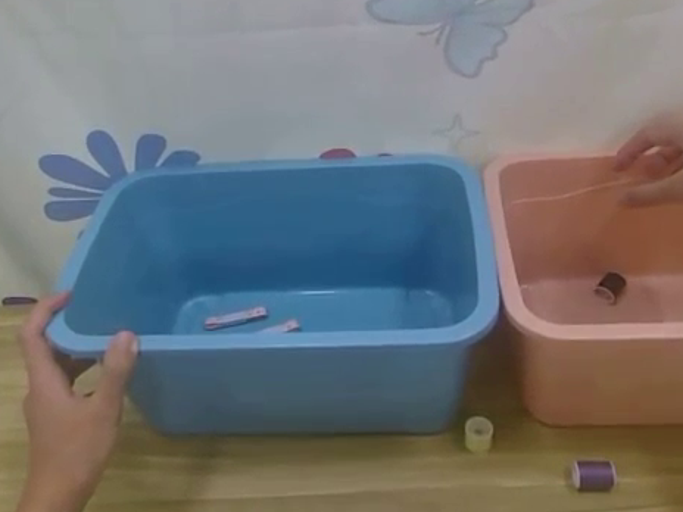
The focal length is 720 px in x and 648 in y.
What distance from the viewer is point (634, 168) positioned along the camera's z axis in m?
0.631

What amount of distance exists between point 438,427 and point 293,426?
124 millimetres

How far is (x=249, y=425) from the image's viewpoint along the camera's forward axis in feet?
2.088

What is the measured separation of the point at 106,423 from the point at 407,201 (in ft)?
1.121

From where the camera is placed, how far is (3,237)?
2.362 feet

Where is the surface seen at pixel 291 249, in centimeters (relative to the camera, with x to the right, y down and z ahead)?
(-5.1, -0.9, 73.9)

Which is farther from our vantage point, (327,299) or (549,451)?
(327,299)

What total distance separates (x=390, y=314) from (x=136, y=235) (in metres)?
0.264

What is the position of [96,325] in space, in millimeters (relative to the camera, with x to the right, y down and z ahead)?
(-208, 64, 622)

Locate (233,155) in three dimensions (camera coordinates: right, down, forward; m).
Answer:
(-0.099, -0.103, 0.657)

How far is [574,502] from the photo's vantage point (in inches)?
22.77

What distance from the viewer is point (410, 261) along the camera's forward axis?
72.9 centimetres

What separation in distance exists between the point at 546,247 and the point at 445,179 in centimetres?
14.3

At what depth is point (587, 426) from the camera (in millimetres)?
619

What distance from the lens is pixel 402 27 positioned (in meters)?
0.534

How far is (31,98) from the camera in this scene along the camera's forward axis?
589mm

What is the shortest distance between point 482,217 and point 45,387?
350 mm

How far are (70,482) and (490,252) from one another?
0.341 meters

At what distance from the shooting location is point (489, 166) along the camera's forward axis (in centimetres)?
63.7
